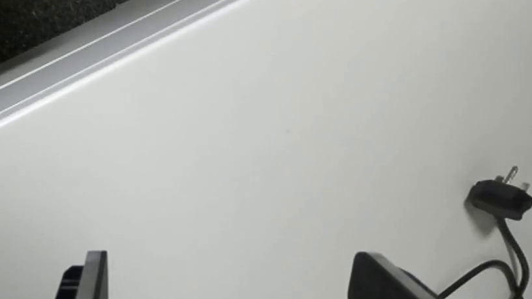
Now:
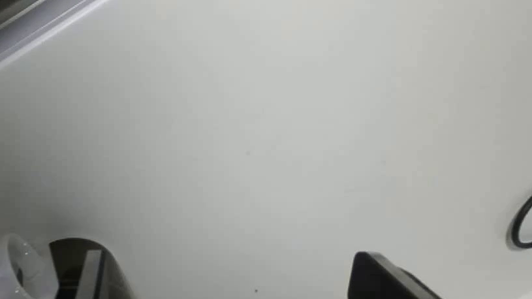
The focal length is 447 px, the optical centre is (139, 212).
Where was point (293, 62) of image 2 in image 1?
[130, 215]
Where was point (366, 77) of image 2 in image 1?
[207, 228]
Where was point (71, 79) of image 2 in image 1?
out of view
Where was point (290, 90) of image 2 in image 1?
[130, 240]
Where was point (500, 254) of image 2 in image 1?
out of view
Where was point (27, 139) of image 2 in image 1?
out of view
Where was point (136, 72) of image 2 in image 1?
out of view
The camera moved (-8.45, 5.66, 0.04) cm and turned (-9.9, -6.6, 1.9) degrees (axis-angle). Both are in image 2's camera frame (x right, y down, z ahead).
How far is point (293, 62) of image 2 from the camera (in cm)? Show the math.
Match in image 1: (130, 215)
Lens distortion: small
Corrected for the turn = (130, 215) rotated by (9.9, 6.6, -1.9) degrees = (181, 136)
Shift in x = 181 − 293 = -112 px
Pixels from centre = 181 − 139 = 42 px
Depth = (focal length × move right − pixels from centre × move ahead) / shift = (447 × (-8.45) − 42 × 0.04) / (-112) = (-3777.15 − 1.68) / (-112) = -3778.83 / (-112) = 33.7 cm
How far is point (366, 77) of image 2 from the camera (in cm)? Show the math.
Match in image 1: (207, 228)
Lens distortion: small
Corrected for the turn = (207, 228) rotated by (9.9, 6.6, -1.9) degrees = (261, 146)
Shift in x = 261 − 366 = -105 px
Pixels from centre = 261 − 139 = 122 px
Depth = (focal length × move right − pixels from centre × move ahead) / shift = (447 × (-8.45) − 122 × 0.04) / (-105) = (-3777.15 − 4.88) / (-105) = -3782.03 / (-105) = 36.0 cm
